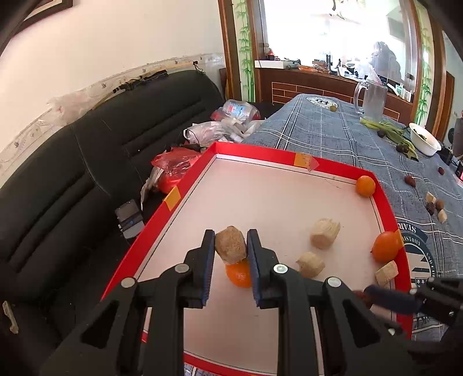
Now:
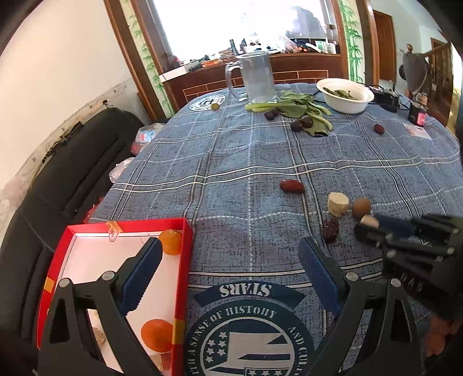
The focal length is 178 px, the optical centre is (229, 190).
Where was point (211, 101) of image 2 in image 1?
[326, 103]
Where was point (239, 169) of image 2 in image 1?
[379, 160]
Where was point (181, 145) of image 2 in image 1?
[320, 126]
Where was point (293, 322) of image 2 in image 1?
[426, 250]
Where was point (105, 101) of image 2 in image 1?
[195, 62]
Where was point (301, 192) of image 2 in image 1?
[413, 186]
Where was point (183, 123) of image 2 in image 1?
[310, 109]
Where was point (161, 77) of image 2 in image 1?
[256, 62]
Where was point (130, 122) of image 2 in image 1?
[215, 91]
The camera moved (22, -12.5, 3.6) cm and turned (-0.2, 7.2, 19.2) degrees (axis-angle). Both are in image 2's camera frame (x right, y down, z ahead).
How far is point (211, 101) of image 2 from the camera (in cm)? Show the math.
In image 1: (326, 103)
Lens distortion: too large to triangulate
Depth ≈ 52.1 cm
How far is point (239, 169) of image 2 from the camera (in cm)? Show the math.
In image 1: (379, 160)
Lens distortion: too large to triangulate
Depth ≈ 26.6 cm
